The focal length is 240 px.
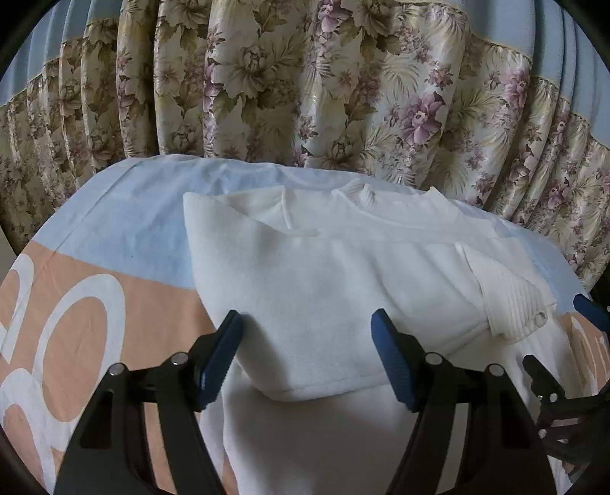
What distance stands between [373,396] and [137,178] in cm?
36.1

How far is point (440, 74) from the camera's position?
0.983ft

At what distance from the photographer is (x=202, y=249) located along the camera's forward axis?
0.472 ft

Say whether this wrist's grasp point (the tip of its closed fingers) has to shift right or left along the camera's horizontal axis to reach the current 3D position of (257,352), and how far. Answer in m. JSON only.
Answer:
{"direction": "left", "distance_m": 0.026}

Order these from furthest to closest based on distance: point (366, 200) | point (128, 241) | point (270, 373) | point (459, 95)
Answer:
point (459, 95), point (366, 200), point (128, 241), point (270, 373)

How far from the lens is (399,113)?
1.396 feet

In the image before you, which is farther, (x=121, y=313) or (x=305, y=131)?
(x=305, y=131)

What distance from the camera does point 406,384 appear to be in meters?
0.068

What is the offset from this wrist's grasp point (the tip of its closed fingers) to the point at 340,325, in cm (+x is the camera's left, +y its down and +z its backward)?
(-2.1, 1.0, -0.3)

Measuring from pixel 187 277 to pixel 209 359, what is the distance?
0.110 m

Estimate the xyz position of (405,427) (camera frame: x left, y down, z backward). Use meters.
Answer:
(-0.060, 0.106, -0.101)

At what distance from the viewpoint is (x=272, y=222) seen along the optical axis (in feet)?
0.711

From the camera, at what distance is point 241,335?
0.115m

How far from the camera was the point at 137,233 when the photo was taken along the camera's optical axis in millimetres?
189

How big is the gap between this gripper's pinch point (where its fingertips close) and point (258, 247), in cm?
5.6

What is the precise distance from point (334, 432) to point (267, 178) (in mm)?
280

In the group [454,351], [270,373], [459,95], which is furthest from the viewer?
[459,95]

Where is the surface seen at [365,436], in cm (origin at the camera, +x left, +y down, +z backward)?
(-3.4, 10.4, -9.8)

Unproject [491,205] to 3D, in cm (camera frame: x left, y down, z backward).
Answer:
(-54.7, -13.0, -52.1)

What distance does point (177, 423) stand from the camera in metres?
0.043

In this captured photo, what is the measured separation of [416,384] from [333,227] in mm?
177

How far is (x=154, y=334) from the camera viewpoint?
0.126m

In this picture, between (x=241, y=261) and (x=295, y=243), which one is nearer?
(x=241, y=261)

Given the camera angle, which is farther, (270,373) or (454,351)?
(454,351)

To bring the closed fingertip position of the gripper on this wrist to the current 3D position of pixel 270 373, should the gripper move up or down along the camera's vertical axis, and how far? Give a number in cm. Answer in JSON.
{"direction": "down", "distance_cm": 3.0}

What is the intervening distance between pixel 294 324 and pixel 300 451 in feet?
0.243

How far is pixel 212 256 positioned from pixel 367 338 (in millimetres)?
109
